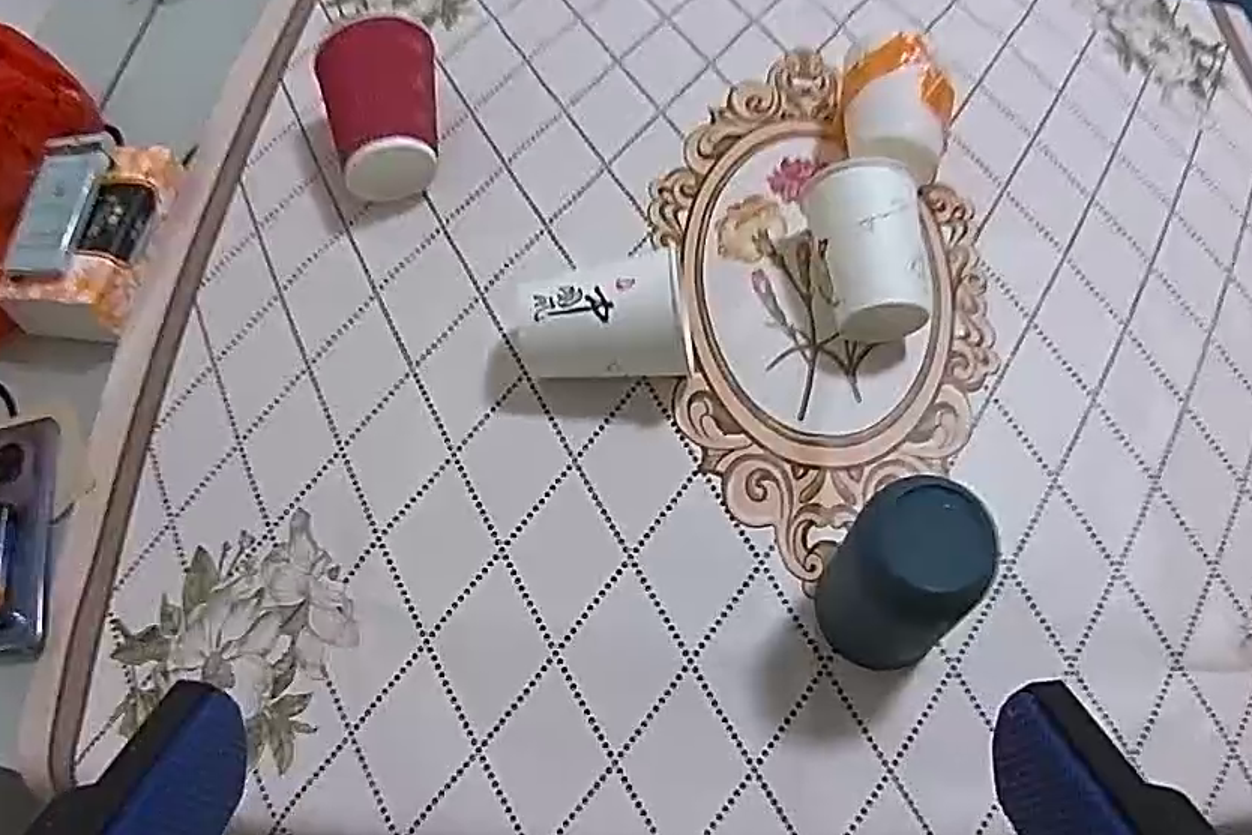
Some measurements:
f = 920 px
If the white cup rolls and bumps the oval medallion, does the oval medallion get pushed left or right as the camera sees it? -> right
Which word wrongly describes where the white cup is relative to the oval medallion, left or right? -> right
